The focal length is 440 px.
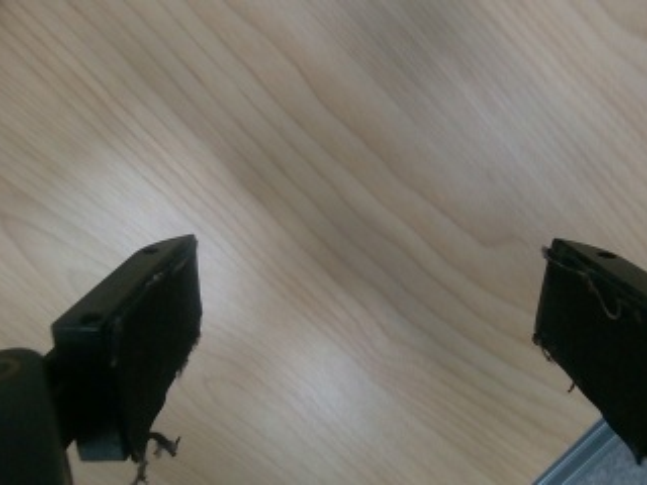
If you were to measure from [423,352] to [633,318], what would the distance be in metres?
0.12

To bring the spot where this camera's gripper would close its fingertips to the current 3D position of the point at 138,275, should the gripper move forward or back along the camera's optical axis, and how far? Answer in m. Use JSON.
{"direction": "back", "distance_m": 0.035}

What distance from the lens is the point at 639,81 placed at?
17.2 cm

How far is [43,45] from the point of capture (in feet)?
0.49

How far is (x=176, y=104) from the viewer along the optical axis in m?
0.16

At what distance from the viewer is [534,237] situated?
0.591 ft

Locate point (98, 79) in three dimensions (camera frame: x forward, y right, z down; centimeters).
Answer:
(15.3, -7.9, -5.7)

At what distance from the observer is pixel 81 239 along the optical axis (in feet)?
0.54

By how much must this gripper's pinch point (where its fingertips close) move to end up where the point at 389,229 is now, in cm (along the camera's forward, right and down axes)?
(6.1, 1.7, -1.2)

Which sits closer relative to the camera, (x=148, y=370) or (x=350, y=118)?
(x=148, y=370)

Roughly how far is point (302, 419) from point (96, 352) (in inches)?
5.44

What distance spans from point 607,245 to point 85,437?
198mm

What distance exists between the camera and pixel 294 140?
0.536 feet

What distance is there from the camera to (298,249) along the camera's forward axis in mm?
171

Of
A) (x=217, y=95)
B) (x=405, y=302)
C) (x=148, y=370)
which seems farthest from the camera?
(x=405, y=302)

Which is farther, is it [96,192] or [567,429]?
[567,429]

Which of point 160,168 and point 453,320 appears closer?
point 160,168

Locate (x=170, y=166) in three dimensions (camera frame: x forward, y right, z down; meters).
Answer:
(0.161, -0.056, -0.028)

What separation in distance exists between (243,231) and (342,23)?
84 mm

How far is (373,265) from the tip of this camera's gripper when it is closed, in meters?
0.06

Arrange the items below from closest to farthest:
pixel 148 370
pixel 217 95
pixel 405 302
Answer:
pixel 148 370, pixel 217 95, pixel 405 302

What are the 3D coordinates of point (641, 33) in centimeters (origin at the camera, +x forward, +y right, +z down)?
(16.8, 12.3, -8.1)

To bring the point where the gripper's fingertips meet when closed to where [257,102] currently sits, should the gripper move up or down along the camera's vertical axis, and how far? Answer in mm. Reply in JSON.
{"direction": "up", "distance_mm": 58}

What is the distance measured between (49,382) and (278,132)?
0.392 ft

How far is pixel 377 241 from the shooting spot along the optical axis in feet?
0.57

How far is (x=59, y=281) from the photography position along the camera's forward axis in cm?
16.6

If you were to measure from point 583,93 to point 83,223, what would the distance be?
19.7 centimetres
